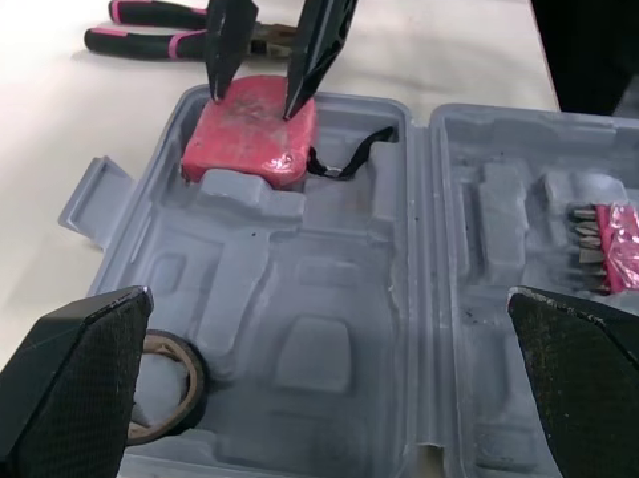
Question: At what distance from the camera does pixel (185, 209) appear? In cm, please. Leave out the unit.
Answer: 22.9

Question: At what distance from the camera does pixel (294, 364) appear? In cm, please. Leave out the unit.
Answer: 18.5

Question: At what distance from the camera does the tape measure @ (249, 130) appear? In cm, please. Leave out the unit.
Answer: 24.7

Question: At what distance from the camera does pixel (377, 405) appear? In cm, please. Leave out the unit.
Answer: 17.5

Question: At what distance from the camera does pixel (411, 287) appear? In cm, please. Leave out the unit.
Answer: 20.1

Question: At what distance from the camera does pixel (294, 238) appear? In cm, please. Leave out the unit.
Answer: 22.3

